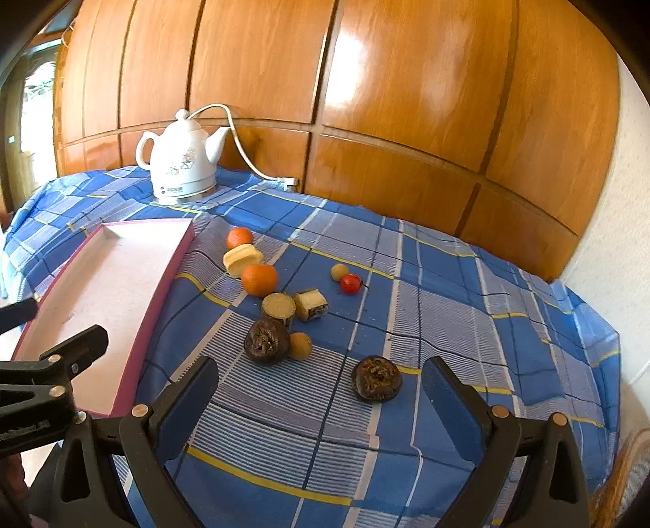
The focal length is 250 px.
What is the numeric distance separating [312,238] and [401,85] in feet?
1.232

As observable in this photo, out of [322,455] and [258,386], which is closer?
[322,455]

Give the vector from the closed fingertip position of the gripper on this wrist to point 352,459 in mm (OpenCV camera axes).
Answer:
(23, 92, 18)

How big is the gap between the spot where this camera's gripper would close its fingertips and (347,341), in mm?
134

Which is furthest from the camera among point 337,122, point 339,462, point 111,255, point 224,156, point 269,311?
point 224,156

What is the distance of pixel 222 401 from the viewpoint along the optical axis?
0.580ft

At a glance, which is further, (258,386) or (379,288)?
(379,288)

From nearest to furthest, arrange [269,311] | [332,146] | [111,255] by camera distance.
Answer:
[269,311]
[111,255]
[332,146]

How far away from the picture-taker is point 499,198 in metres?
0.439

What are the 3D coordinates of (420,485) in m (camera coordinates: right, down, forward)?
(0.078, 0.155, 0.133)

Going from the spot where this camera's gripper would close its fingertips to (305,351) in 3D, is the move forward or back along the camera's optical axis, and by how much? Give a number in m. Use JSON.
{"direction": "forward", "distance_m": 0.089}

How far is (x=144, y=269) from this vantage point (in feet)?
0.900

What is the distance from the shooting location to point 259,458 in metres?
0.146

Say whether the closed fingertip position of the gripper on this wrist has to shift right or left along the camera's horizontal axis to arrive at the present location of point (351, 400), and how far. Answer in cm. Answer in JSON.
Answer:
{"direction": "right", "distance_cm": 2.8}

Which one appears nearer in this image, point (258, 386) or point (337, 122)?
point (258, 386)

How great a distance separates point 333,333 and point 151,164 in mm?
499

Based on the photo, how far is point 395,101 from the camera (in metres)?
0.394

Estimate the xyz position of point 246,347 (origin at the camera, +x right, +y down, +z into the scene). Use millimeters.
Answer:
(-64, 56, 209)

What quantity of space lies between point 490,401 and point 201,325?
324 millimetres

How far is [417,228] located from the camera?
0.504 meters

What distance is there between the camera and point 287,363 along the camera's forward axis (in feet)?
0.733

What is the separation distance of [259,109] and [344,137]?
8.46 inches

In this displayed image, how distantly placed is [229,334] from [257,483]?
0.474ft

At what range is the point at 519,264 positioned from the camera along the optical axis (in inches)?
19.90

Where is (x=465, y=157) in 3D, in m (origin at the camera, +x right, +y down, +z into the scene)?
(0.315, -0.270, 0.419)

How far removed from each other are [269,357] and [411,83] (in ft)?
1.784

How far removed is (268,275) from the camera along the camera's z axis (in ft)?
0.889
